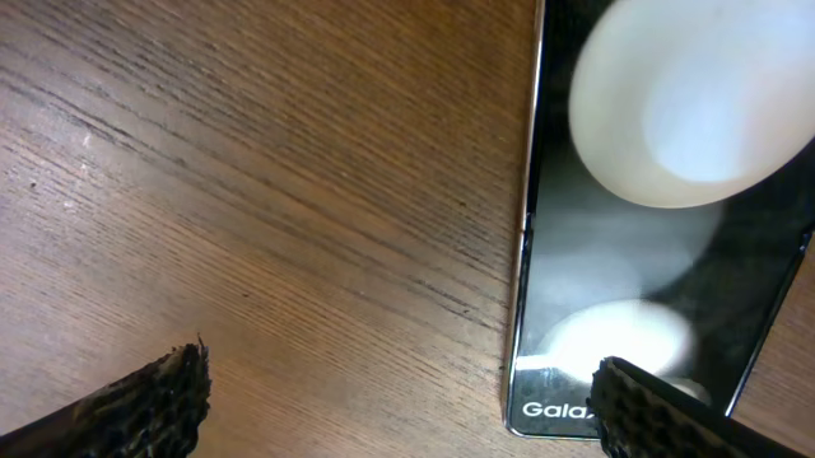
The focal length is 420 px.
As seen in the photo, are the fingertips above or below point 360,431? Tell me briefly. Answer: In the photo, the fingertips are above point 360,431.
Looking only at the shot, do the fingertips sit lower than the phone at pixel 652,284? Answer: Yes.
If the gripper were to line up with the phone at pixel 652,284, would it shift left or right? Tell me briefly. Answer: The phone at pixel 652,284? right.
